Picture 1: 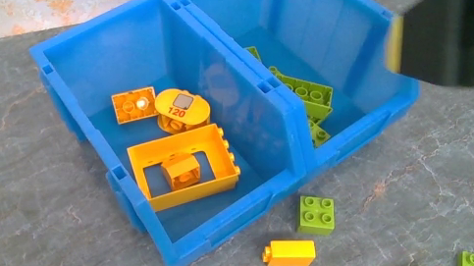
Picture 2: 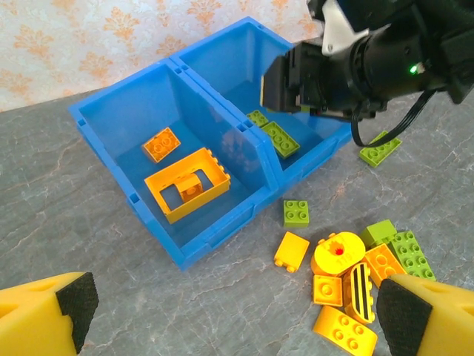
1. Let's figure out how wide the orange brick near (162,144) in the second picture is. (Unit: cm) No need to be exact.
~5 cm.
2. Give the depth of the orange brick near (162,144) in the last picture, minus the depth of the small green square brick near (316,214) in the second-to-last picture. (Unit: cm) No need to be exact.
7 cm.
